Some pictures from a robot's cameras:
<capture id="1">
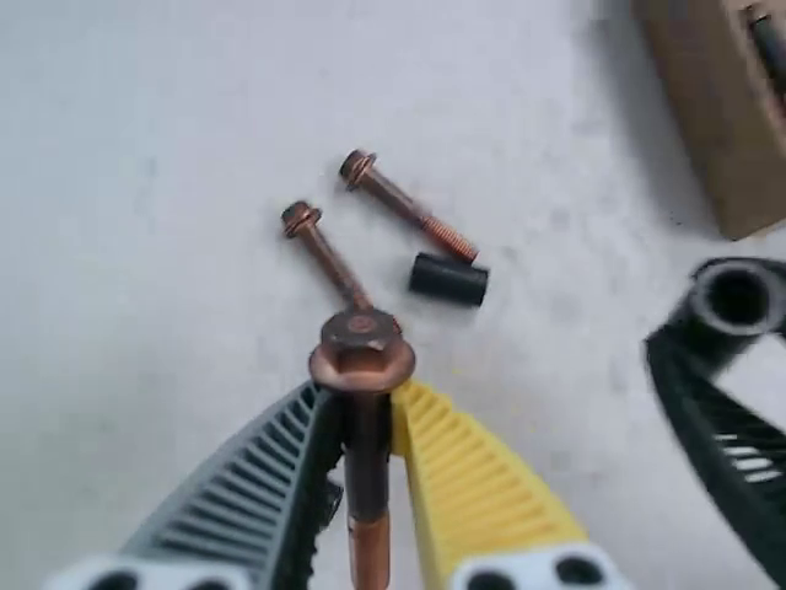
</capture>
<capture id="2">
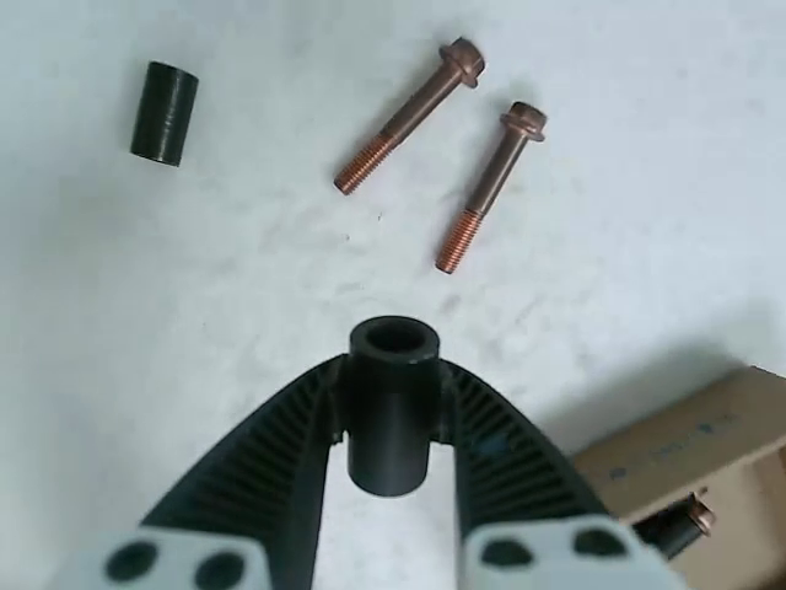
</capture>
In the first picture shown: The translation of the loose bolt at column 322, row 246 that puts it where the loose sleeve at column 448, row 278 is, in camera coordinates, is 0.057 meters to the right, 0.015 meters down and 0.011 meters back.
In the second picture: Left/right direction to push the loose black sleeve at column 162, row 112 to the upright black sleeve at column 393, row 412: right.
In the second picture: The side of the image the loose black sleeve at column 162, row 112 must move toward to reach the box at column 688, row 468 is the right.
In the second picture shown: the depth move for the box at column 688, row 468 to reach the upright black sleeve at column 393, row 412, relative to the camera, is closer
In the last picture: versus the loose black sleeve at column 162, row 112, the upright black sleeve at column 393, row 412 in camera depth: closer
